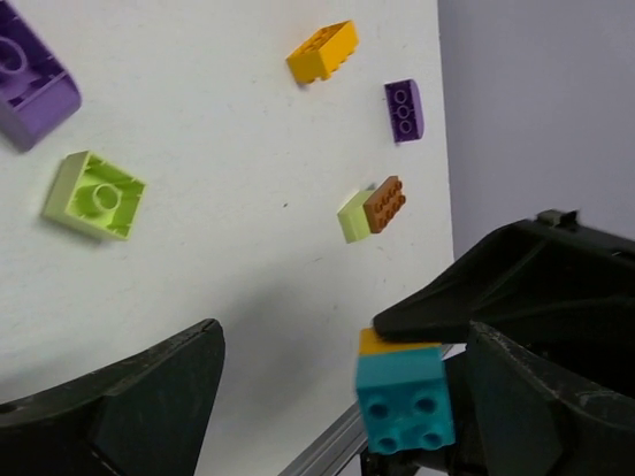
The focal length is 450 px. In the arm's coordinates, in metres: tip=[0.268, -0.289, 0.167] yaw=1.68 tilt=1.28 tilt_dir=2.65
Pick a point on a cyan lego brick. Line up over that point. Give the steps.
Cyan lego brick: pixel (399, 385)
Going straight down, the gripper lands at: (78, 316)
Error right in the picture: about 0.015 m
Error up in the picture: about -0.020 m
Picture right, in the arm's axes = (cos(yaw), sin(yaw)) = (cos(1.68), sin(1.68)) = (-0.109, 0.994)
Picture up, in the arm's axes = (-sin(yaw), cos(yaw)) = (-0.994, -0.109)
Move = error right * picture right + error up * picture up = 0.015 * (-0.109, 0.994) + (-0.020) * (-0.994, -0.109) = (0.018, 0.017) m
Target = tip + move = (0.268, -0.289) + (0.018, 0.017) = (0.286, -0.272) m
Length of the move = sqrt(0.018^2 + 0.017^2) = 0.025 m
Already lined up (within 0.02 m)? 0.025 >= 0.02, so no
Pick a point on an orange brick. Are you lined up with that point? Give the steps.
Orange brick: pixel (387, 200)
Going straight down, the gripper lands at: (78, 316)
Error right in the picture: about 0.270 m
Error up in the picture: about 0.100 m
Picture right, in the arm's axes = (cos(yaw), sin(yaw)) = (cos(1.68), sin(1.68)) = (-0.109, 0.994)
Picture up, in the arm's axes = (-sin(yaw), cos(yaw)) = (-0.994, -0.109)
Move = error right * picture right + error up * picture up = 0.270 * (-0.109, 0.994) + 0.100 * (-0.994, -0.109) = (-0.129, 0.257) m
Target = tip + move = (0.268, -0.289) + (-0.129, 0.257) = (0.139, -0.032) m
Length of the move = sqrt((-0.129)^2 + 0.257^2) = 0.288 m
Lined up (within 0.02 m)? 0.288 >= 0.02, so no
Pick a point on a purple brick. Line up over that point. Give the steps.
Purple brick: pixel (403, 92)
Going straight down, the gripper lands at: (78, 316)
Error right in the picture: about 0.313 m
Error up in the picture: about 0.225 m
Picture right, in the arm's axes = (cos(yaw), sin(yaw)) = (cos(1.68), sin(1.68)) = (-0.109, 0.994)
Picture up, in the arm's axes = (-sin(yaw), cos(yaw)) = (-0.994, -0.109)
Move = error right * picture right + error up * picture up = 0.313 * (-0.109, 0.994) + 0.225 * (-0.994, -0.109) = (-0.258, 0.287) m
Target = tip + move = (0.268, -0.289) + (-0.258, 0.287) = (0.010, -0.002) m
Length of the move = sqrt((-0.258)^2 + 0.287^2) = 0.386 m
Already lined up (within 0.02 m)? 0.386 >= 0.02, so no
